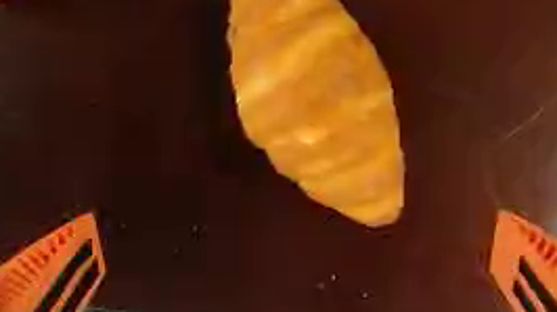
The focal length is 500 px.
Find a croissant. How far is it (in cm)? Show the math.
Position in the image: (306, 72)
Endpoints: (234, 96), (383, 69)
Apparent size = sqrt((383 - 234)**2 + (96 - 69)**2) = 151 px
Physical size ~ 6.5 cm
Depth = focal length * physical size / apparent size = 500 * 6.5 / 151 = 21.5 cm
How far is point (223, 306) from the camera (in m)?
0.269
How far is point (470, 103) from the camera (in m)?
0.250
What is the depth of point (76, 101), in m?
0.253
